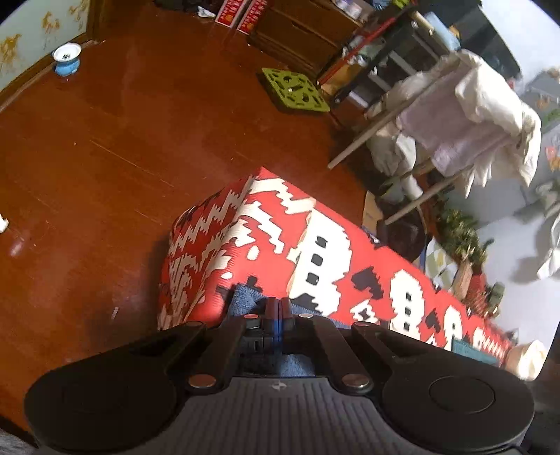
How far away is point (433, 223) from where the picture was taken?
141.0 centimetres

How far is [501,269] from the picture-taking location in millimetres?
1372

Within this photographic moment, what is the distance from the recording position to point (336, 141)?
1191 millimetres

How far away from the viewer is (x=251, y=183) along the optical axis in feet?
0.711

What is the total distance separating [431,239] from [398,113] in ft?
2.604

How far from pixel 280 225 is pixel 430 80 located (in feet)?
2.750

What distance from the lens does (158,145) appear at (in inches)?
28.61

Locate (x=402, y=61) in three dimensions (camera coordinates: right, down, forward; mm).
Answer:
(737, -1098, 1146)

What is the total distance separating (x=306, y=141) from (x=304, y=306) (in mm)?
1016

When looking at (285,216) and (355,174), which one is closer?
(285,216)

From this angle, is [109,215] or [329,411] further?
[109,215]

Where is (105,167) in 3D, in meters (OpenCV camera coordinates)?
(-0.512, -0.226, 0.616)

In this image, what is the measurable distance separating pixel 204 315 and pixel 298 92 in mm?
1249

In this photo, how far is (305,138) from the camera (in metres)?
1.078

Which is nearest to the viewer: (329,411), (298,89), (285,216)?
(329,411)

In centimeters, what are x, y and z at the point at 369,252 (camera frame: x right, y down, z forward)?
(9.2, 0.9, 25.6)

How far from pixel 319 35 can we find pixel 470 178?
1095 mm

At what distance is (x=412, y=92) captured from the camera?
0.691 metres

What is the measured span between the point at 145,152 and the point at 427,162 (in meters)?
1.240

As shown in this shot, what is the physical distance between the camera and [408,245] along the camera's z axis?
1.013 metres

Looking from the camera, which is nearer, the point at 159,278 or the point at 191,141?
the point at 159,278

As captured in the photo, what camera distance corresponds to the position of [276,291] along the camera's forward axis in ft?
0.606

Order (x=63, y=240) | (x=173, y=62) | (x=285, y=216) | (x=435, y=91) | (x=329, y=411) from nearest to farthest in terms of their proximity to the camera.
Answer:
(x=329, y=411), (x=285, y=216), (x=63, y=240), (x=435, y=91), (x=173, y=62)
